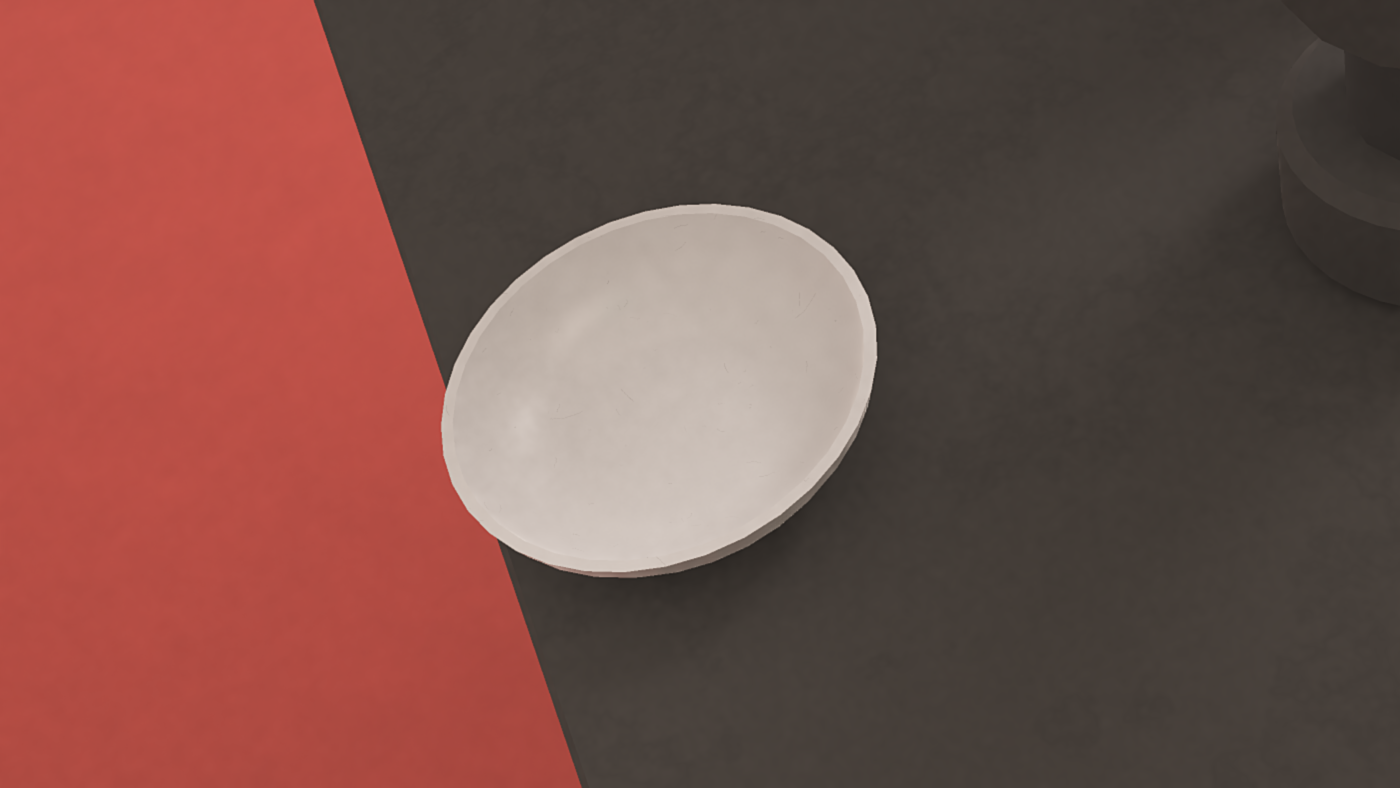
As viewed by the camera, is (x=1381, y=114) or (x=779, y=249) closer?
(x=1381, y=114)

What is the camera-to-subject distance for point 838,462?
46.0 cm

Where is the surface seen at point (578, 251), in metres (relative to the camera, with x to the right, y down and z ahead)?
(-0.031, -0.037, 0.520)

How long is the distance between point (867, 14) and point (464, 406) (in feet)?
0.567

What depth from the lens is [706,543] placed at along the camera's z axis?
1.485 ft

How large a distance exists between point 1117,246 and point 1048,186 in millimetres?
28

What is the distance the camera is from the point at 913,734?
43.9cm

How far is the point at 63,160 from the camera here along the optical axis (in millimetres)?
1889

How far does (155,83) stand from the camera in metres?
1.920

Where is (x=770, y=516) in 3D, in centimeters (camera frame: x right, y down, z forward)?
(1.6, 2.7, 45.2)

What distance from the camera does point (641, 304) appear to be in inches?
20.65

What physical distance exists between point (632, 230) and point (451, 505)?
3.318 feet

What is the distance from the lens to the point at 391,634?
4.768ft

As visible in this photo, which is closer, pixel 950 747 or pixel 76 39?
pixel 950 747

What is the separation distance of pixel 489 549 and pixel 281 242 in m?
0.413

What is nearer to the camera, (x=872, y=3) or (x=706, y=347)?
(x=706, y=347)

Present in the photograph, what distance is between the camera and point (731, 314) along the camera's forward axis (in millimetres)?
518

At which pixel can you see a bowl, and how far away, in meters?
(660,391), 0.512 meters
